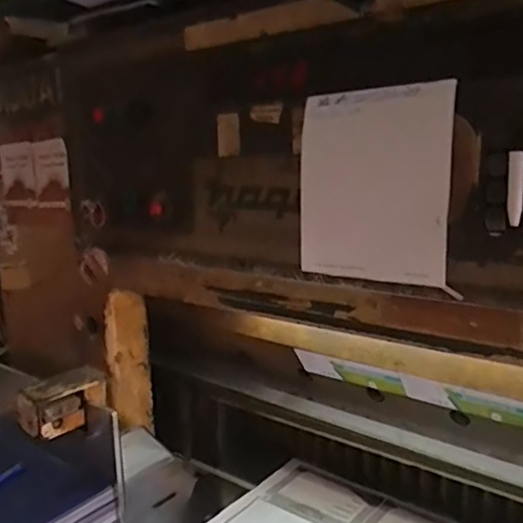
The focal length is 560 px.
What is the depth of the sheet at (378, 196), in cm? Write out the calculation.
Edges: (378, 88), (379, 282)
Actual size ≈ 15.6 cm
Size in pixels = √((379 − 378)² + (282 − 88)²) = 194 px
Distance = focal length × actual size / size in pixels = 560 × 15.6 / 194 = 45.0 cm
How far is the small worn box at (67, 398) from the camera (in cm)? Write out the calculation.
Edges: (17, 419), (106, 390)
Actual size ≈ 13.4 cm
Size in pixels = √((106 − 17)² + (419 − 390)²) = 94 px
Distance = focal length × actual size / size in pixels = 560 × 13.4 / 94 = 79.8 cm
